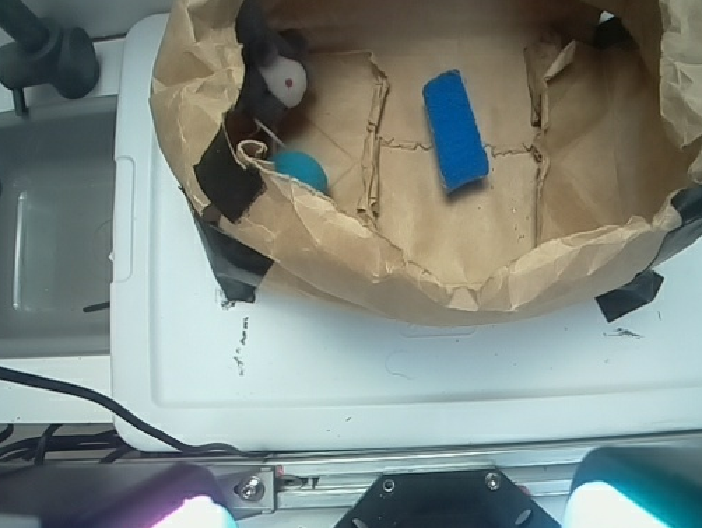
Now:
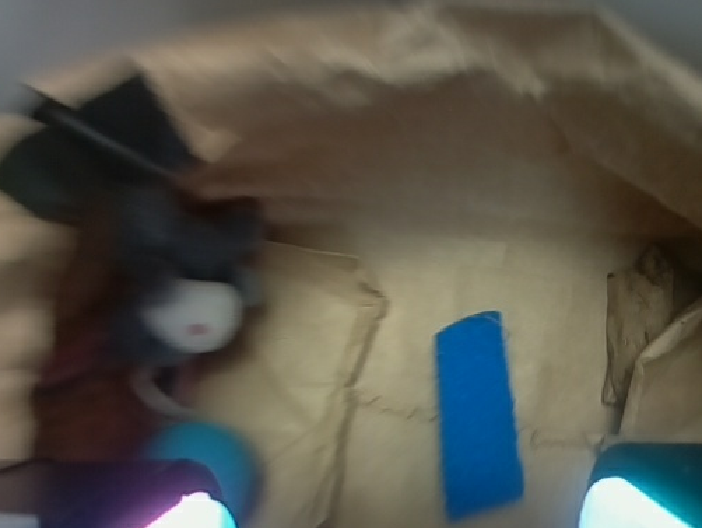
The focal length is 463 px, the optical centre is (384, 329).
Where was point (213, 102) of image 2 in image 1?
out of view
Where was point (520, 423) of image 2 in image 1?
[483, 142]
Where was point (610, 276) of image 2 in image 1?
[525, 50]
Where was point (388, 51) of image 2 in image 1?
out of view
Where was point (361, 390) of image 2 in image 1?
[382, 136]
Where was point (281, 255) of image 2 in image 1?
[320, 64]
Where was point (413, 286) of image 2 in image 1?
[404, 72]
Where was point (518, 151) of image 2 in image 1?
out of view
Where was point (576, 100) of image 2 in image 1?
out of view
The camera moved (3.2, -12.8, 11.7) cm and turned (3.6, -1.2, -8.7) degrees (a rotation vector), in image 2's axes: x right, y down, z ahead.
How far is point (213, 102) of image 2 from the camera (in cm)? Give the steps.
Same point in image 1: out of view, so can't triangulate
Depth by eye ≈ 9.5 cm
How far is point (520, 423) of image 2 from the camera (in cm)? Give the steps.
Same point in image 1: (483, 142)
Lens distortion: small
Corrected for the turn = (483, 142) rotated by (-3.6, 1.2, 8.7) degrees = (515, 191)
Disparity in y = 191 − 423 = -232 px
Pixels from centre = 191 − 329 = -138 px
Depth = (focal length × move down − pixels from centre × move ahead) ÷ disparity = (463 × (-12.8) − (-138) × 11.7) ÷ (-232) = (-5926.4 − (-1614.6)) ÷ (-232) = -4311.8 ÷ (-232) = 18.6 cm
